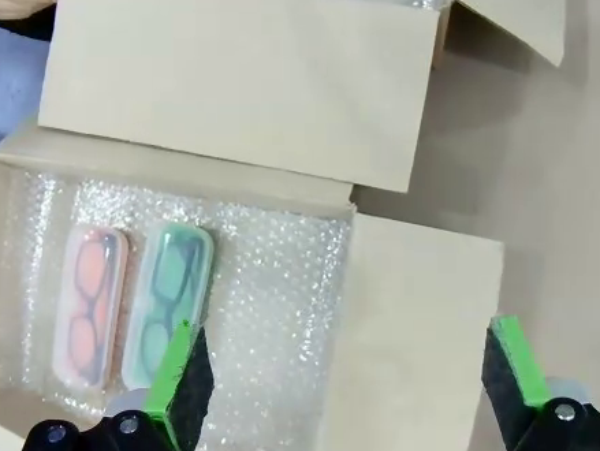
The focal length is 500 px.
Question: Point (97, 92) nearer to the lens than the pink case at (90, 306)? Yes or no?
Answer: Yes.

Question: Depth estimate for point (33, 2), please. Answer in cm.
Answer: About 40 centimeters.

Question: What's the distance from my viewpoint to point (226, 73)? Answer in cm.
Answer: Somewhere near 37 centimeters.

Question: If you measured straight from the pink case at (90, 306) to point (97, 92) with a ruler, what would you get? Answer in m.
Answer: Around 0.22 meters, point to point.

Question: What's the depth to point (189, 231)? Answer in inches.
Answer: About 17 inches from the camera.

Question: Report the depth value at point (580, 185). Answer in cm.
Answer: It's 38 centimeters away.

